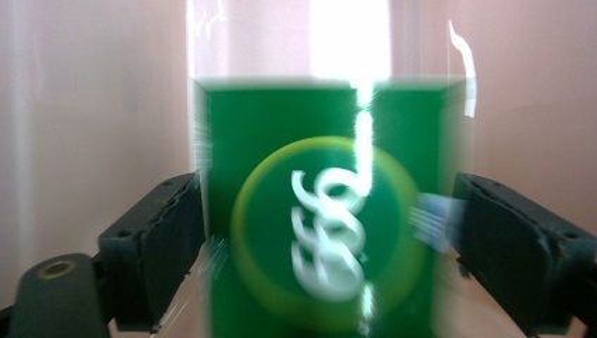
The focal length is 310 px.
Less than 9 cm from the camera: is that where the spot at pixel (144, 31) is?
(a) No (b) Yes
a
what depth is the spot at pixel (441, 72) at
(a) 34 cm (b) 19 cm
b
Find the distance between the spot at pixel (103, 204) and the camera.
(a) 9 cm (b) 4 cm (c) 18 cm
c
